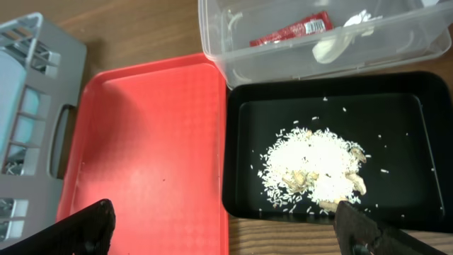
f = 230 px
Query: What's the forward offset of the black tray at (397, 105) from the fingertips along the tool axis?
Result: 22.5 cm
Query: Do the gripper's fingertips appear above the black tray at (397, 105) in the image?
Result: no
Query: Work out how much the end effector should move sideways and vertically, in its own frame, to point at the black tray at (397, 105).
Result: 23.5 cm to the right, 3.1 cm down
